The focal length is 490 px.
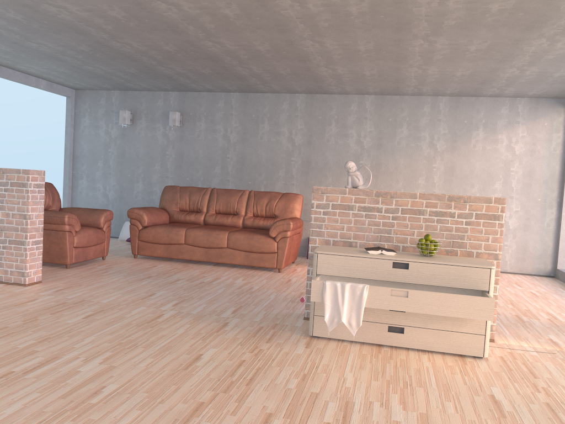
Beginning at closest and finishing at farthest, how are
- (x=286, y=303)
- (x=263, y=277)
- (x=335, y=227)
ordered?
(x=335, y=227)
(x=286, y=303)
(x=263, y=277)

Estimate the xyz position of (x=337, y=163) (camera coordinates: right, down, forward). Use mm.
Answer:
(840, -740, 7416)

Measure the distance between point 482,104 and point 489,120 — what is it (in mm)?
239

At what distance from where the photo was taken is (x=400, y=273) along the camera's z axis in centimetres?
326

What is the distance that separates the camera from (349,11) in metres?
3.92

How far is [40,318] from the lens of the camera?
11.5ft

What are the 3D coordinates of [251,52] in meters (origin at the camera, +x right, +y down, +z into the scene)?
(-0.34, -1.73, 5.30)

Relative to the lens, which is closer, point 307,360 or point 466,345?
point 307,360

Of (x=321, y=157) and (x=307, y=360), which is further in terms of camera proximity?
(x=321, y=157)

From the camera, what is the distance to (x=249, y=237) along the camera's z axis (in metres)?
5.94

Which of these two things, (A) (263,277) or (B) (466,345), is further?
(A) (263,277)

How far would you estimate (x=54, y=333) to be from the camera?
3190 millimetres

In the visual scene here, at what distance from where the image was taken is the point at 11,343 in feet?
9.68

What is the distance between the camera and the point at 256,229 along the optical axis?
6366mm

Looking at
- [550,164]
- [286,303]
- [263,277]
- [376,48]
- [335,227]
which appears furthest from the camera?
[550,164]

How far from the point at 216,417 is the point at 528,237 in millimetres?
6027

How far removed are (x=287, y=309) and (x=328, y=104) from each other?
4.12m

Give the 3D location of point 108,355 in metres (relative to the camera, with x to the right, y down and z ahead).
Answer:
(-1.01, 0.84, 2.85)

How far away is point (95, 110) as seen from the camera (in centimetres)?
827

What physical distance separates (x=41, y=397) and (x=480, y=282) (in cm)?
258

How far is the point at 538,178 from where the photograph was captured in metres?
6.81

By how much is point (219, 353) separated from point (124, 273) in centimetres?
266

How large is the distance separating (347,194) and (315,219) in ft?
1.05
